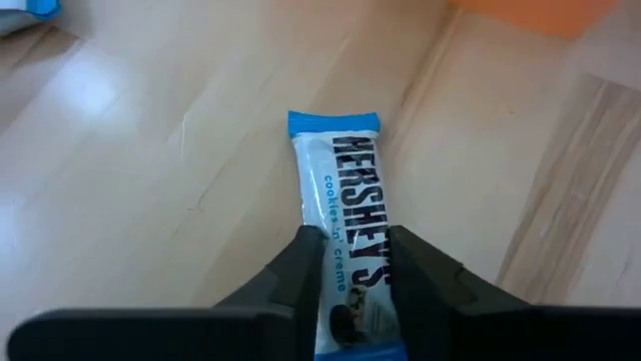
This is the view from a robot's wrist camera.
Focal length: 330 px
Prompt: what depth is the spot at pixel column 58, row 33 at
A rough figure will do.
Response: around 14 cm

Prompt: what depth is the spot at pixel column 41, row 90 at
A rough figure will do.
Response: around 13 cm

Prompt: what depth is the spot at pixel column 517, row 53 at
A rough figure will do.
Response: around 12 cm

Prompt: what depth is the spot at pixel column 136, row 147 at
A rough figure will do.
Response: around 12 cm

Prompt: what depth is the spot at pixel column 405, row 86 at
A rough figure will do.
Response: around 12 cm

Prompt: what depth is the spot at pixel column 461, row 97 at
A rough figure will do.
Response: around 12 cm

